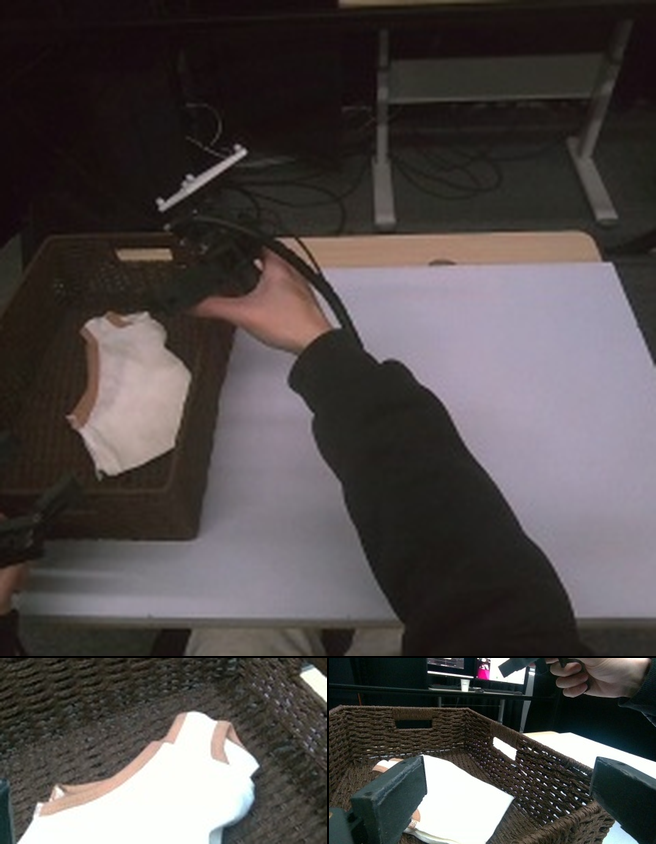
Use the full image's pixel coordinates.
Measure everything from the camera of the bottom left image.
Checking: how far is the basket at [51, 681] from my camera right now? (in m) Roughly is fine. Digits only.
0.33

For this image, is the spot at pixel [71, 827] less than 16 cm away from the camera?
no

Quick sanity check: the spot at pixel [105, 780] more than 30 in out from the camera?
no

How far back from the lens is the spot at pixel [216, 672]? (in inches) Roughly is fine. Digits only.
16

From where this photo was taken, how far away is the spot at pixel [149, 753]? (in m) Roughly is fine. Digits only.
0.32

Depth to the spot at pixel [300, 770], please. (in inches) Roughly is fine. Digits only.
13

